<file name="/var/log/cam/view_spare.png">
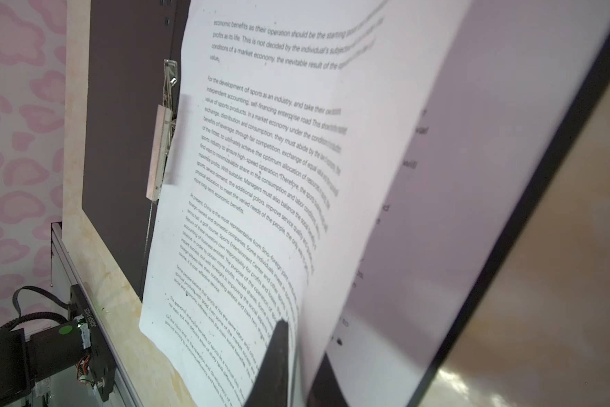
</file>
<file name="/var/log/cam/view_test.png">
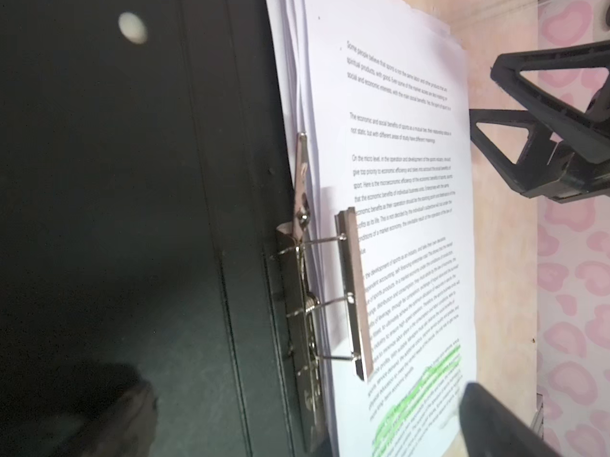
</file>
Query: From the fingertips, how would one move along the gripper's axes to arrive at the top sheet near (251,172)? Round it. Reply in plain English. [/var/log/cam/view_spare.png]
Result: I'd say 2 cm left, 4 cm up and 8 cm forward.
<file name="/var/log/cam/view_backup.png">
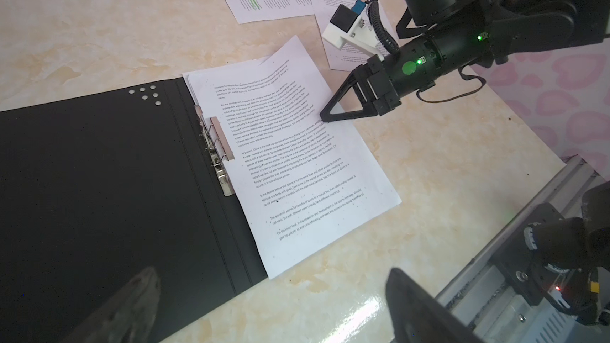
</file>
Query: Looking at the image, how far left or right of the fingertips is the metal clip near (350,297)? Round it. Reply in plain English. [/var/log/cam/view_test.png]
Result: My estimate is 2 cm right.
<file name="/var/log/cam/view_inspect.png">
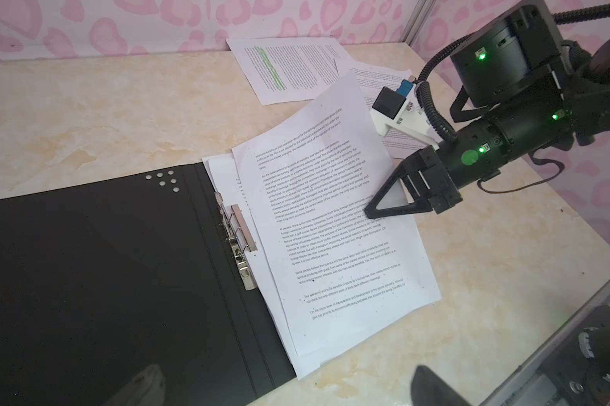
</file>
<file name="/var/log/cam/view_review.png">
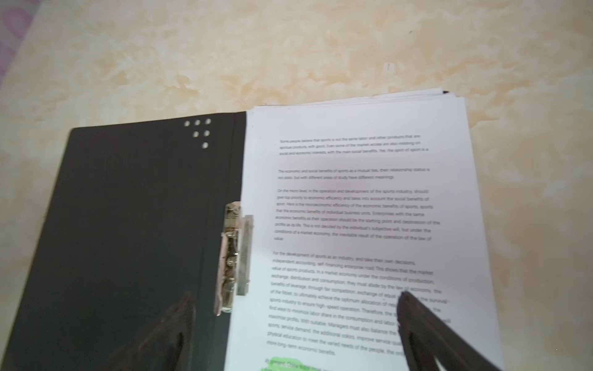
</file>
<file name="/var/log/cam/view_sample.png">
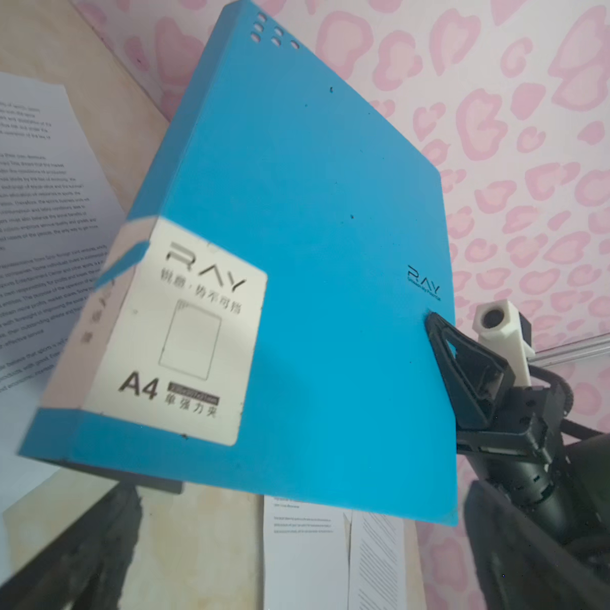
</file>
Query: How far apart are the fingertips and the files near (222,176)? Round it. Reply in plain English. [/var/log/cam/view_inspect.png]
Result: About 34 cm from the files near (222,176).
